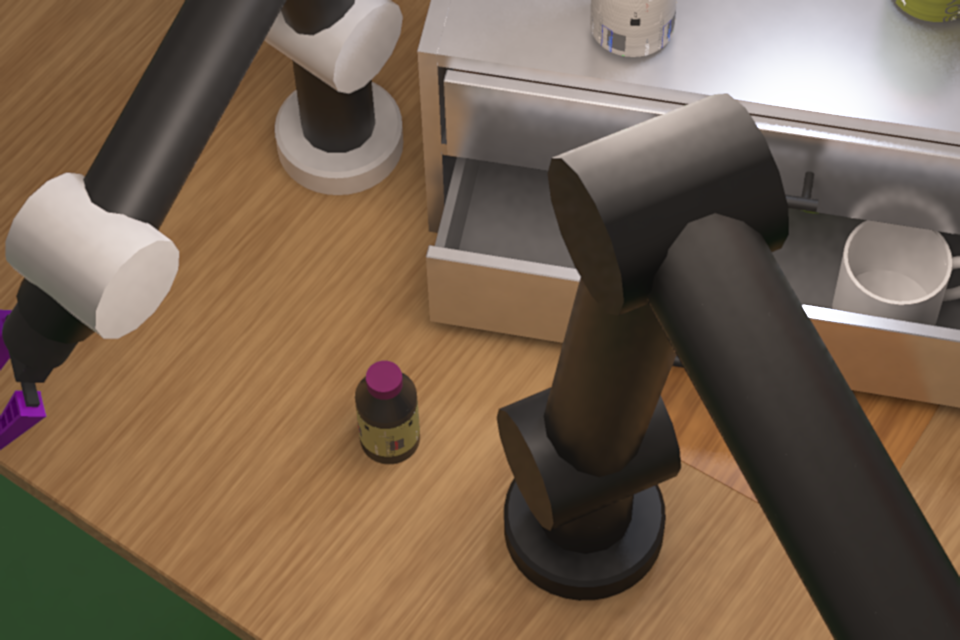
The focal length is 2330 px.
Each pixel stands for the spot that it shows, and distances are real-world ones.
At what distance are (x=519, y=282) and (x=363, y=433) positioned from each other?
0.184 m

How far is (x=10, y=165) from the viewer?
7.132 ft

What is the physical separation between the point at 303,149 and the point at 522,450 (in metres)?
0.461

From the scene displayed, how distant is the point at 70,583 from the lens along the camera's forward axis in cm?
296.7

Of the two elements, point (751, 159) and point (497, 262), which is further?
point (497, 262)

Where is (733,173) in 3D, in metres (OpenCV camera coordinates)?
(0.149, -0.086, 1.374)

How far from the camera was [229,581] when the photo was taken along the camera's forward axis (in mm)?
1950

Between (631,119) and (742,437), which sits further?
(631,119)

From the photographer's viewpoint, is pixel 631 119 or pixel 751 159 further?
pixel 631 119

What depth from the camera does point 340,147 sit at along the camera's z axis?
212.5 cm

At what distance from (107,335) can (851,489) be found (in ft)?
2.224

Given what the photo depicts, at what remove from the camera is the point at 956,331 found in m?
1.921

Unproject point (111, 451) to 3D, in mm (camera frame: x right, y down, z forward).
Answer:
(-318, 114, 2015)

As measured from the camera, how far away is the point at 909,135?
1.866 meters

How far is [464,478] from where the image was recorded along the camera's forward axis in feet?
6.550

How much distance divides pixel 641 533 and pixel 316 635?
0.281m

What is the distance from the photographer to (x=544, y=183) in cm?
213.0
